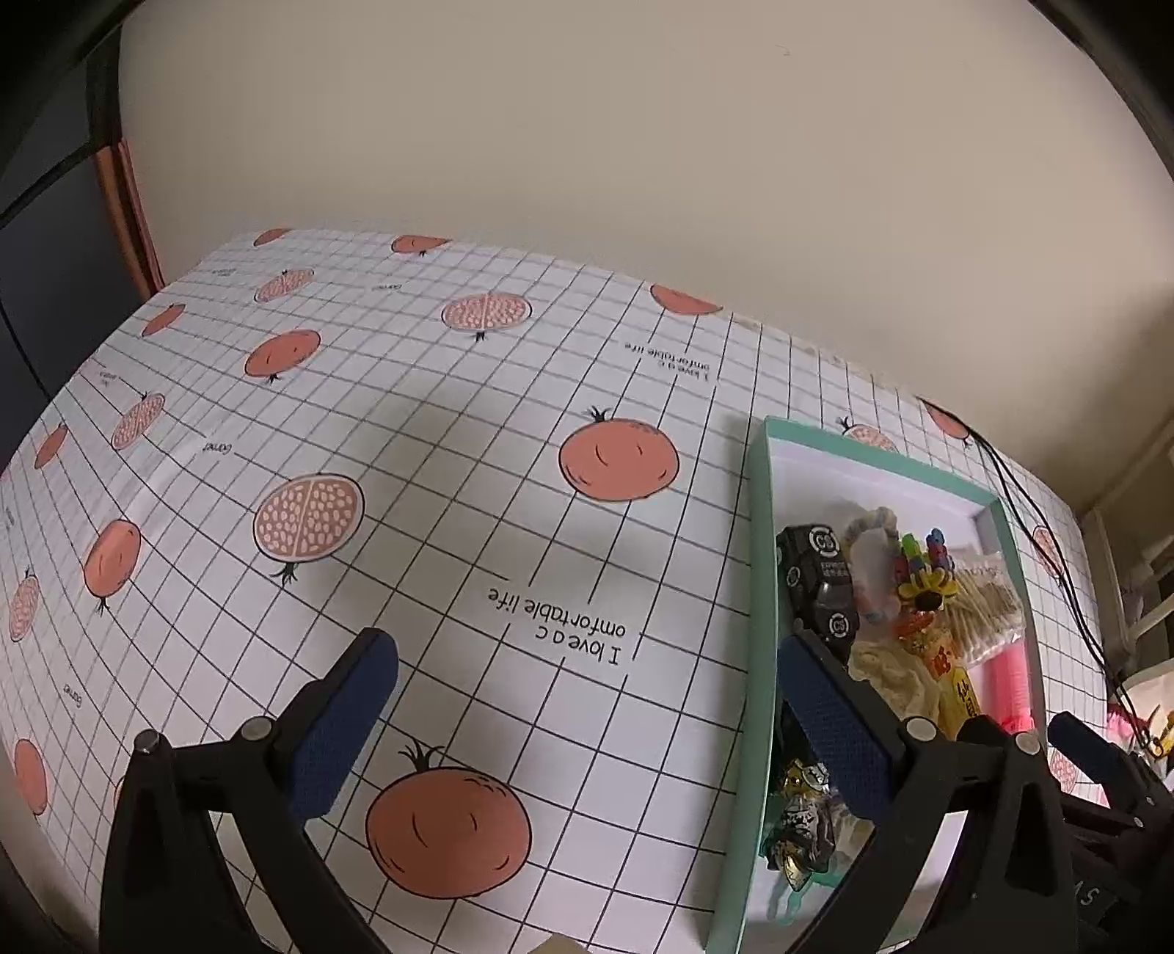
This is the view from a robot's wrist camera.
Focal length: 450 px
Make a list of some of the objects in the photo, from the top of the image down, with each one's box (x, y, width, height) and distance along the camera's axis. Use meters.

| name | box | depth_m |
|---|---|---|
| green and white tray | [707, 418, 337, 536] | 0.263 |
| black toy car | [776, 525, 83, 139] | 0.193 |
| beige scrunchie | [848, 639, 92, 85] | 0.163 |

